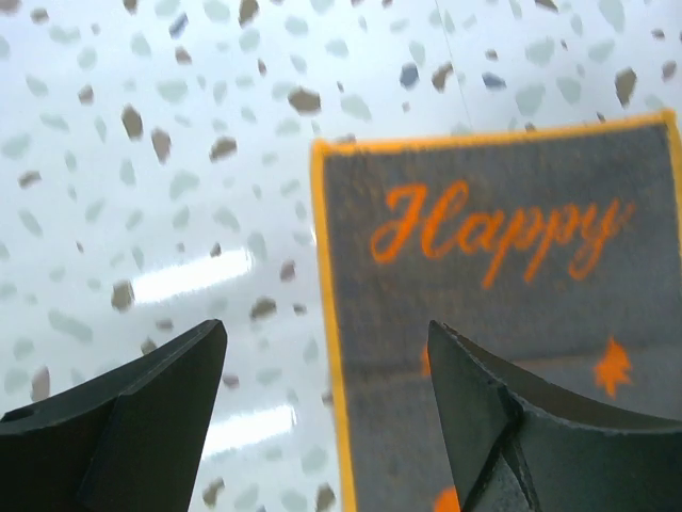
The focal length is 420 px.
The estimated distance from the surface at column 276, row 404 to the surface at column 540, row 360 is 0.179 meters.
The distance between the lens and the surface at column 545, row 308 is 0.279 meters.
The distance between the lens and the surface at column 125, row 212 is 0.268 meters.
The surface at column 637, row 251 lies at roughly 0.281 meters from the camera.
From the surface at column 355, row 479 to the surface at column 545, row 308 it is 0.171 meters.
The camera sees the surface at column 540, row 360 at a depth of 0.278 meters.
